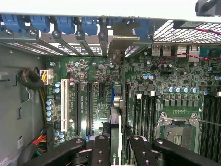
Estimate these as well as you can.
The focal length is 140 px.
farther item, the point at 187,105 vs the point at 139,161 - the point at 187,105
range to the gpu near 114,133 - 0.128m
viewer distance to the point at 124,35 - 0.111m
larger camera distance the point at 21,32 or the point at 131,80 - the point at 131,80
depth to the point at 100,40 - 0.123m
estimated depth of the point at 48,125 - 0.227m
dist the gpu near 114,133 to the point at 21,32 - 0.122m
